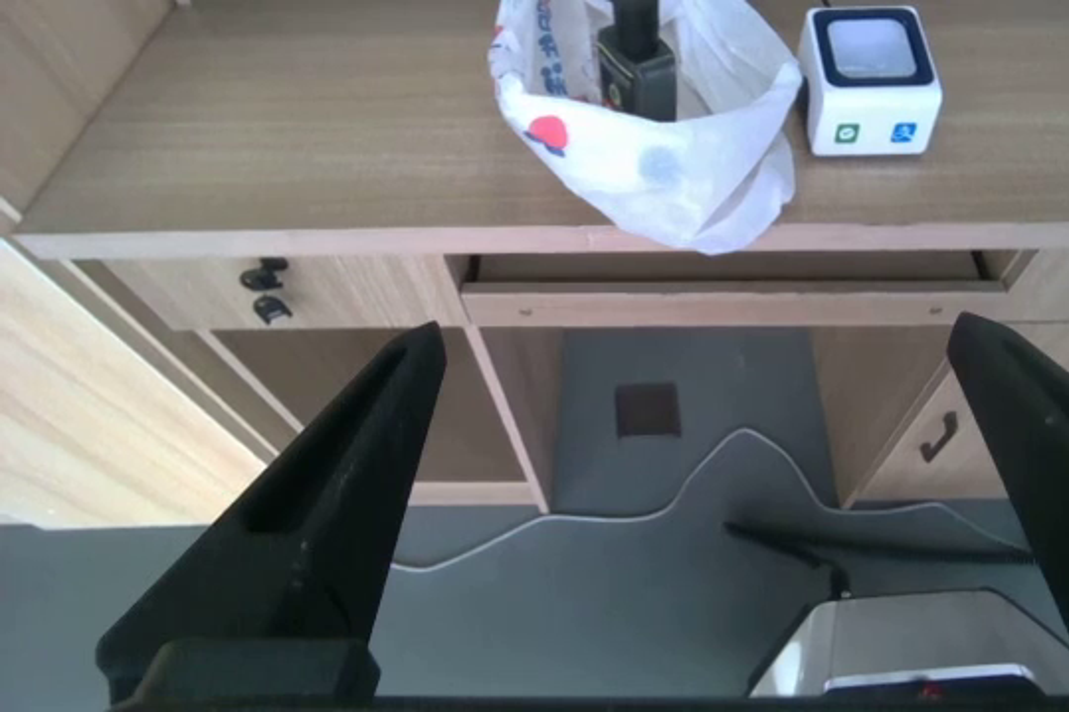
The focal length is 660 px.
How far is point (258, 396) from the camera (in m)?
0.789
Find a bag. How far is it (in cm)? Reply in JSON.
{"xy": [687, 180], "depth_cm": 43.5}
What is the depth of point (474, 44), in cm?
63.5
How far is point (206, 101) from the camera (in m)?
0.590
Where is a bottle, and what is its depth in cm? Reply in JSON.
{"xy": [636, 56], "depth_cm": 44.9}
